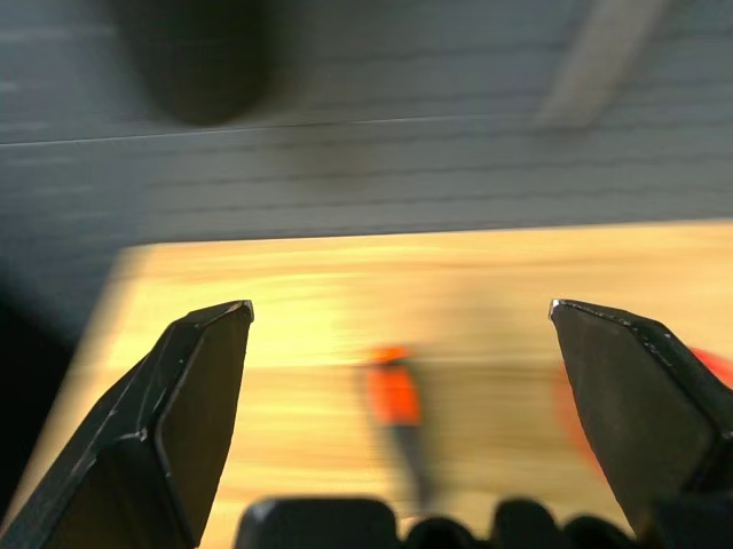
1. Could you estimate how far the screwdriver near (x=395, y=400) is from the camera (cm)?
I'd say 25.2cm.
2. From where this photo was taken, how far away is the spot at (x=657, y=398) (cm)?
I'd estimate 7.0cm.
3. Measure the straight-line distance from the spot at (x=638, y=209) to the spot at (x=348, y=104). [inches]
Estimated: 8.1in.
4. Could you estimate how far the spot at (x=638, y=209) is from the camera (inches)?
The spot at (x=638, y=209) sits about 11.8in away.
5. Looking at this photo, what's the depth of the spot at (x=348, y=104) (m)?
The spot at (x=348, y=104) sits about 0.237m away.
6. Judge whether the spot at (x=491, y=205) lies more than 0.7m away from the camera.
No
